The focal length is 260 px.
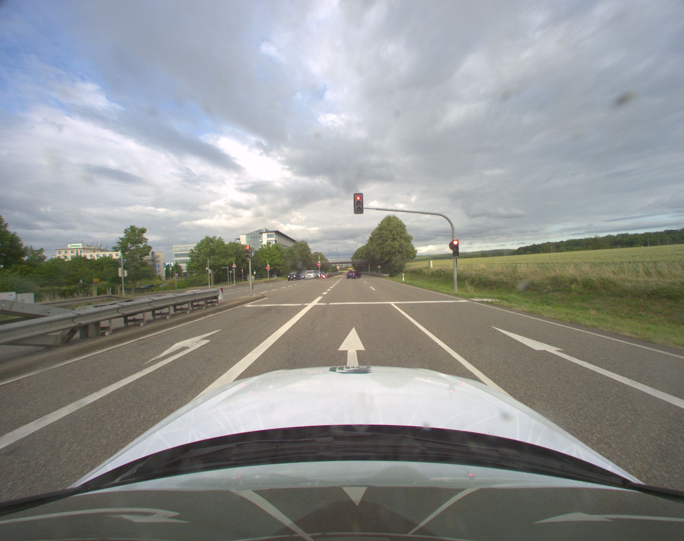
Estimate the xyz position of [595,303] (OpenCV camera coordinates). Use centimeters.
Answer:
(975, 134, 1001)

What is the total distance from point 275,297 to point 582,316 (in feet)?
46.2

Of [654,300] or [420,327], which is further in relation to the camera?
[654,300]

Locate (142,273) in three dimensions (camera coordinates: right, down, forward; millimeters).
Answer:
(-38054, 839, 47633)

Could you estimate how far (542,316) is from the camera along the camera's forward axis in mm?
7843

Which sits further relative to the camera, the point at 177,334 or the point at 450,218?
the point at 450,218

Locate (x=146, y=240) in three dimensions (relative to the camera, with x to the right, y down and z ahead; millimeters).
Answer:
(-40799, -5781, 52021)

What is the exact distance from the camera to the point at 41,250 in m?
52.3

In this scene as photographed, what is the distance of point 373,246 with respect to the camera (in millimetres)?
55878

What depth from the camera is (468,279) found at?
843 inches

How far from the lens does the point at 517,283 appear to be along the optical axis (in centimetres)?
1557

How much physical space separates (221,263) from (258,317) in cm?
5166

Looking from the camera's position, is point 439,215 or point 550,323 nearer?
point 550,323

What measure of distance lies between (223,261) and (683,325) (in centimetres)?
5939

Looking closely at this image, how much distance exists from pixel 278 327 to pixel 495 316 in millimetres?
6570

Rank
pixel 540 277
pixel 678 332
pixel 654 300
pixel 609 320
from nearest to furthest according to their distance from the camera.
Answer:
pixel 678 332
pixel 609 320
pixel 654 300
pixel 540 277

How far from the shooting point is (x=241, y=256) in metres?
63.1

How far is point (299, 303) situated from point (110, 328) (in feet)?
23.6

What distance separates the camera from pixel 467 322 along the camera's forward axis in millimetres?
7075

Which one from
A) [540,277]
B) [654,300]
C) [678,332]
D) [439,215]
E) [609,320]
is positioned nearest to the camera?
[678,332]

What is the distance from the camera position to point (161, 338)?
6.25m

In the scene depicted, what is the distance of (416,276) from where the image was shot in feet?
129

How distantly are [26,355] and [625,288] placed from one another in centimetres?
1727
